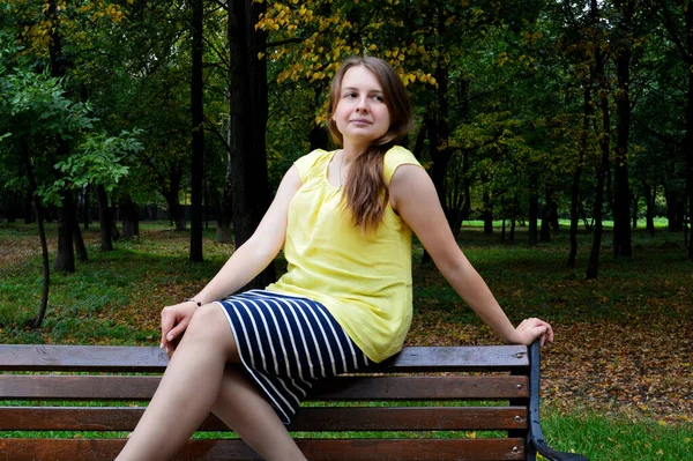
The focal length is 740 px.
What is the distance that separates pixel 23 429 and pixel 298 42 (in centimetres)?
866

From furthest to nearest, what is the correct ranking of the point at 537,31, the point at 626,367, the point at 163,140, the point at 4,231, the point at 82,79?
the point at 4,231, the point at 163,140, the point at 82,79, the point at 537,31, the point at 626,367

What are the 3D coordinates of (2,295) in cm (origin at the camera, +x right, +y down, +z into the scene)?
(-602, 113, 1305)

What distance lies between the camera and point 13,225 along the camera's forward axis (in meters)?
41.0

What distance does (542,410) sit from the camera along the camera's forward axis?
19.9 feet

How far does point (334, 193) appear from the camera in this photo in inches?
99.7

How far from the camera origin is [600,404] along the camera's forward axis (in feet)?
22.4

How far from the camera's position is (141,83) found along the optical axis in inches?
704

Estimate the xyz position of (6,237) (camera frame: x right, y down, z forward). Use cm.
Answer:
(-1418, 29, 3103)

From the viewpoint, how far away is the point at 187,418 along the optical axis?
6.87ft

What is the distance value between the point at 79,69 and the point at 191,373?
50.7 ft

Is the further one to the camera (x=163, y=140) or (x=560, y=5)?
(x=163, y=140)

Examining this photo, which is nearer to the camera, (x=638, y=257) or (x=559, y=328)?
(x=559, y=328)

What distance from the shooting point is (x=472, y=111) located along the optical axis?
67.7ft

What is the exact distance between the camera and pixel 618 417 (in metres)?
6.07

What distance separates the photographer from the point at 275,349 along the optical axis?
2225 millimetres

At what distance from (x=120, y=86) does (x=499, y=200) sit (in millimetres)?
18492

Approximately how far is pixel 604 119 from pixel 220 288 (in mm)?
14297

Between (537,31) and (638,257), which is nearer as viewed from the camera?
(537,31)

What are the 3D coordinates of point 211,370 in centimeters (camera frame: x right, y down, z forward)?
(-38, 40, 212)

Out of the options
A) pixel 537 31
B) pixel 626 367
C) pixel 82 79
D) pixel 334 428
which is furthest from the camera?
pixel 82 79

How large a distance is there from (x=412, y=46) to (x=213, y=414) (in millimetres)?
6545

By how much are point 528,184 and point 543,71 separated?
46.5 ft
